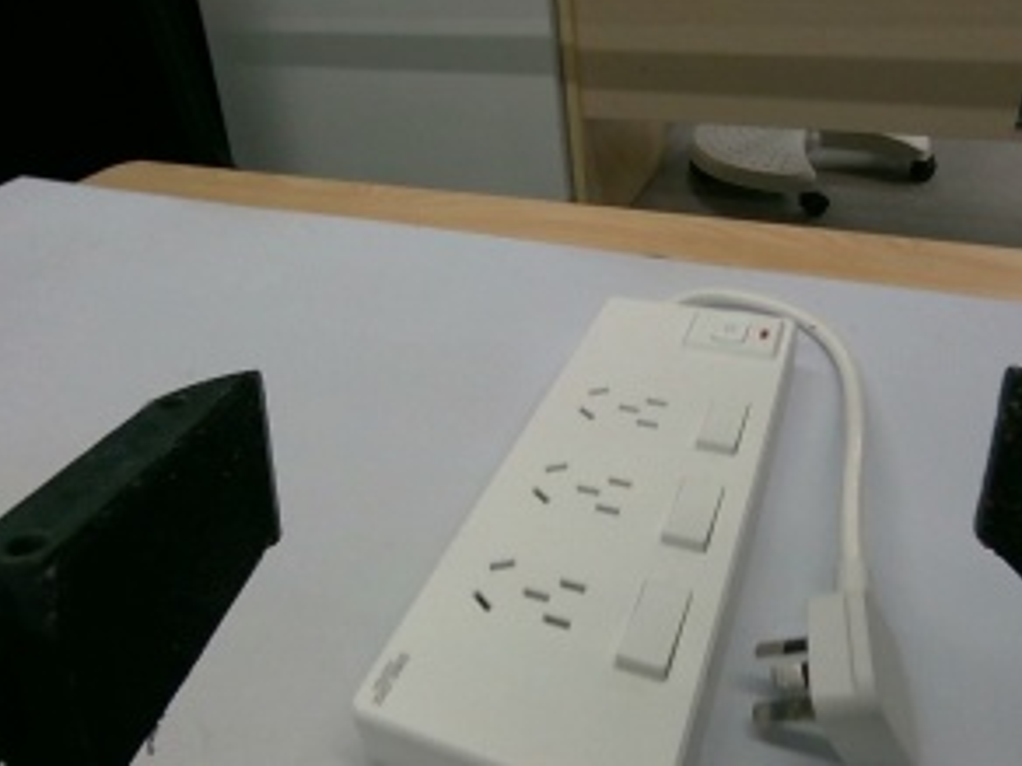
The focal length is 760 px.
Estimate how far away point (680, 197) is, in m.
1.952
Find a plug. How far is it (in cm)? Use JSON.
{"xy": [841, 687], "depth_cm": 18.3}
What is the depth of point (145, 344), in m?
0.403
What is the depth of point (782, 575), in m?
0.250
